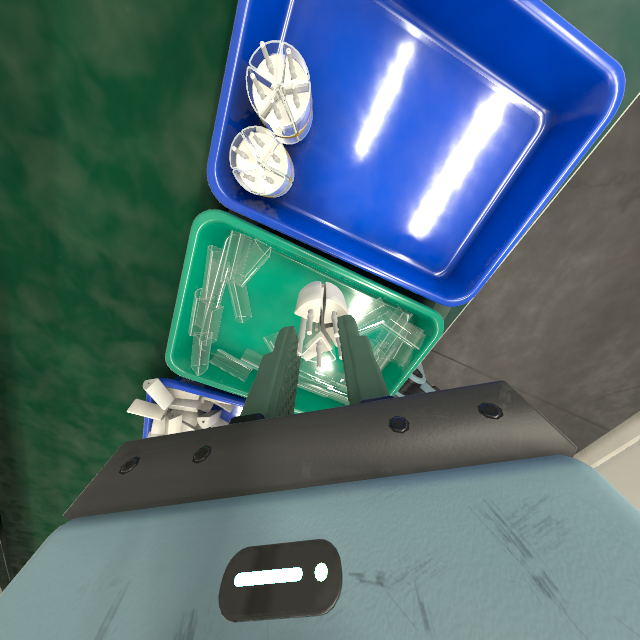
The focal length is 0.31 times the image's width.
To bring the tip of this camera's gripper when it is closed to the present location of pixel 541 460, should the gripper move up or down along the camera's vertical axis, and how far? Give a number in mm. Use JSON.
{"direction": "down", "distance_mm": 16}

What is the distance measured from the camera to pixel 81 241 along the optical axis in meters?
0.27

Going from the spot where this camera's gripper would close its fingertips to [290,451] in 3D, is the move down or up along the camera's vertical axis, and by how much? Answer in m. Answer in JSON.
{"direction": "down", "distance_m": 0.022}

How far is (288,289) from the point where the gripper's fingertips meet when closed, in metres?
0.15

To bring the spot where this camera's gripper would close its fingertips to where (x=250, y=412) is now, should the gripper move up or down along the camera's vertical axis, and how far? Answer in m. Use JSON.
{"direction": "down", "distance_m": 0.026}

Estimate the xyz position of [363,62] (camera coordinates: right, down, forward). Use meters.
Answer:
(0.038, -0.222, 0.200)

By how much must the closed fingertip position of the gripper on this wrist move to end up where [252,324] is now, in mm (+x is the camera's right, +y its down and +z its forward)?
(-89, -3, 158)

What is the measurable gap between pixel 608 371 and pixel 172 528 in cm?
205.4

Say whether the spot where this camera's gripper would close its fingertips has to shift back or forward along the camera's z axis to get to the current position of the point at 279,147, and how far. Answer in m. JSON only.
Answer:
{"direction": "forward", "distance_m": 0.031}

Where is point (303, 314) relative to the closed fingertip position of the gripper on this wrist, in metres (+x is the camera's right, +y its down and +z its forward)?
(-0.011, -0.013, 0.007)

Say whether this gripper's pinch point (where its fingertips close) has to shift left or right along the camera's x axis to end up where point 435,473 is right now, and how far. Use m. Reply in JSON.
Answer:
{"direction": "right", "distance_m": 0.023}

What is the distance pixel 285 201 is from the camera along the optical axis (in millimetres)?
246

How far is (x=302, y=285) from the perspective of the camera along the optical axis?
287 mm

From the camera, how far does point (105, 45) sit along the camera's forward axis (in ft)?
0.67

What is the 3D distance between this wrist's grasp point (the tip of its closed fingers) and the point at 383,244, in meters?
0.17

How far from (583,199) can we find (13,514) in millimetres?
2014

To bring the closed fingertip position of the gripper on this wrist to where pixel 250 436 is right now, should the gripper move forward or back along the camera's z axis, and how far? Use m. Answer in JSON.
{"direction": "back", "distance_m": 0.091}

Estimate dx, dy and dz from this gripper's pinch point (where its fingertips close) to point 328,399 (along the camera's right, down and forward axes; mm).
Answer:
(14, 113, 205)

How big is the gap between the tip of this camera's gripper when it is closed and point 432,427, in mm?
104

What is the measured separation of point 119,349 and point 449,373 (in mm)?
1409
